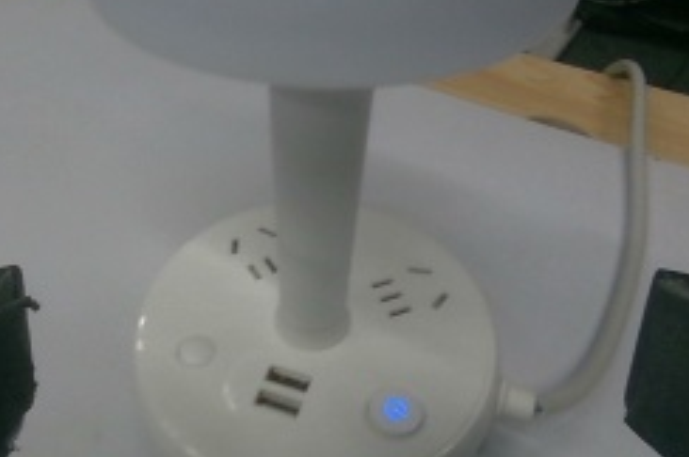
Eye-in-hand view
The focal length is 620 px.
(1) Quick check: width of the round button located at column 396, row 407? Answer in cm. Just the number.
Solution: 1.6
